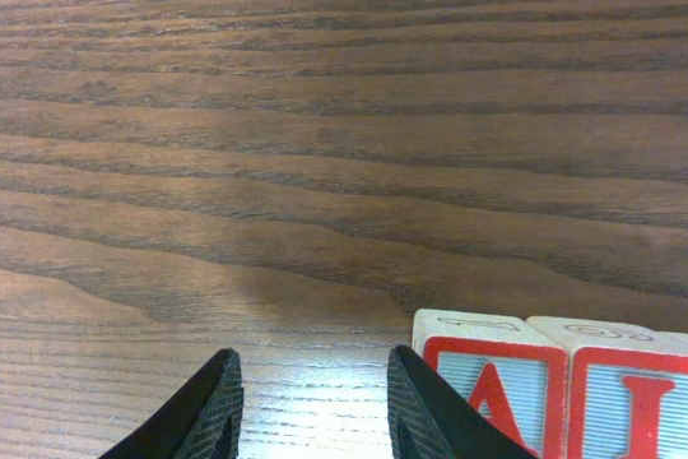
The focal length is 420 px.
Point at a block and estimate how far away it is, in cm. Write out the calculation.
Location: (496, 358)
Edges: (426, 310), (563, 412)
Apparent span = √((563 − 426)² + (412 − 310)²) = 171 px
Actual span ≈ 3.9 cm
Distance = focal length × actual span ÷ apparent span = 420 × 3.9 ÷ 171 = 9.6 cm
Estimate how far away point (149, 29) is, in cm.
13.6
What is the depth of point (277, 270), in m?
0.128
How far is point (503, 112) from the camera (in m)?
0.116
